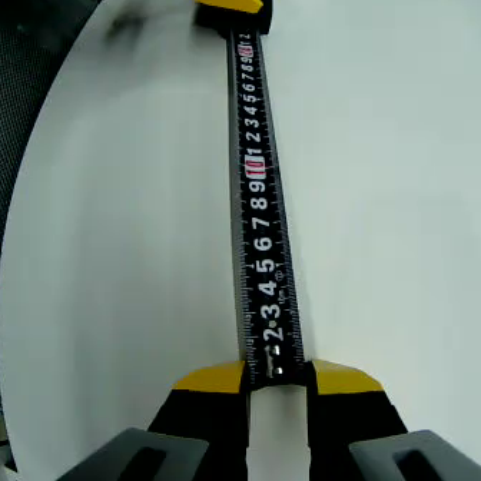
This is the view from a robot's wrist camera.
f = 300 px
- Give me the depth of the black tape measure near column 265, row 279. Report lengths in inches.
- approx. 5.0 in
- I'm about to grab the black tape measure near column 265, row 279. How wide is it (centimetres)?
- approx. 2.4 cm
